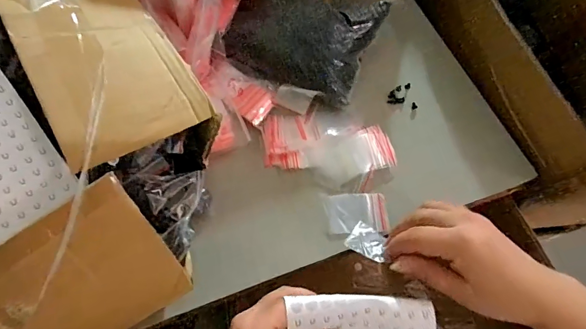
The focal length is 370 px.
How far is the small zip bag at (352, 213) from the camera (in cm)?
39.0
